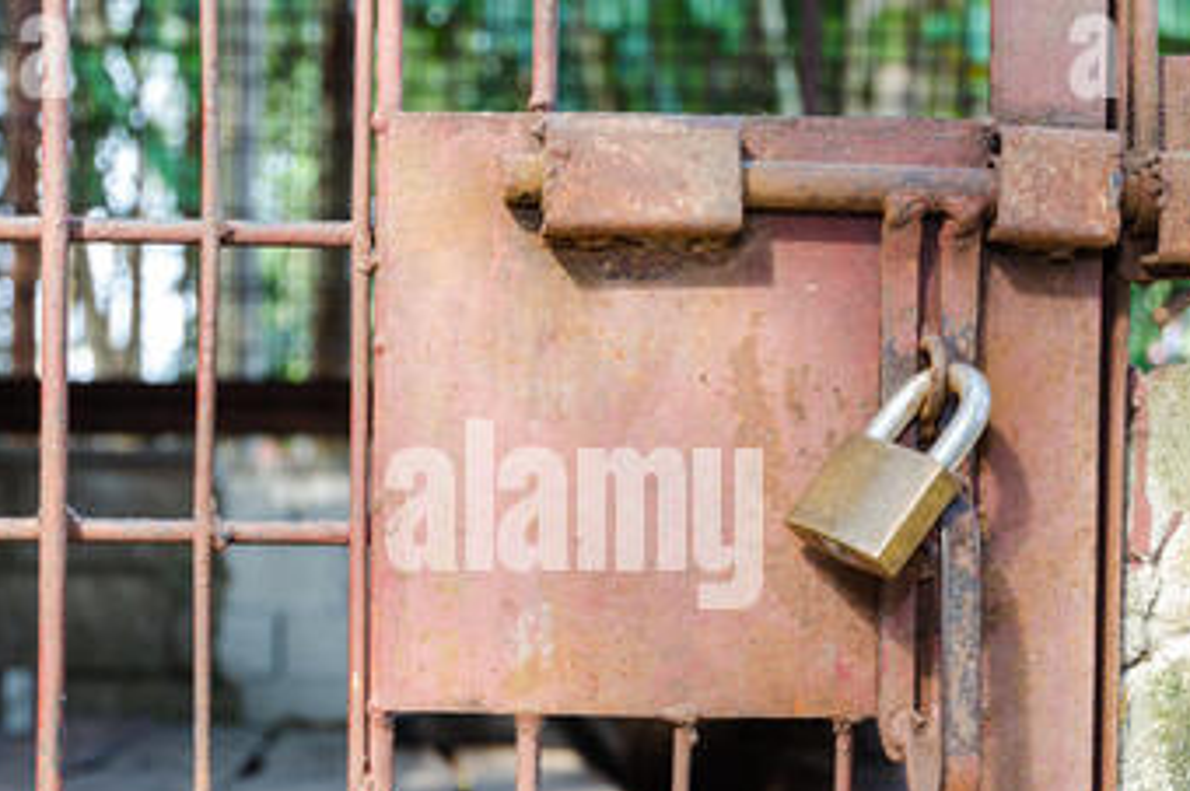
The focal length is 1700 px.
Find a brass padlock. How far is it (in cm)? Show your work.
Pixel: (894, 477)
Edge pixels: (827, 551), (981, 372)
Size in the image = sqrt((981 - 827)**2 + (551 - 372)**2) = 236 px
True size ~ 7.4 cm
Distance from the camera = focal length * true size / size in the image = 1700 * 7.4 / 236 = 53.3 cm
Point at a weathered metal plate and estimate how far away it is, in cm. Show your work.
Pixel: (617, 390)
Edge pixels: (526, 124), (603, 712)
Size in the image = sqrt((603 - 526)**2 + (712 - 124)**2) = 593 px
True size ~ 20.7 cm
Distance from the camera = focal length * true size / size in the image = 1700 * 20.7 / 593 = 59.3 cm
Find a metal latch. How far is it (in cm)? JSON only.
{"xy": [995, 194], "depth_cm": 58.0}
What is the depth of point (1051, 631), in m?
0.603
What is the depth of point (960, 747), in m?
0.549
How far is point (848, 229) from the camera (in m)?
0.595
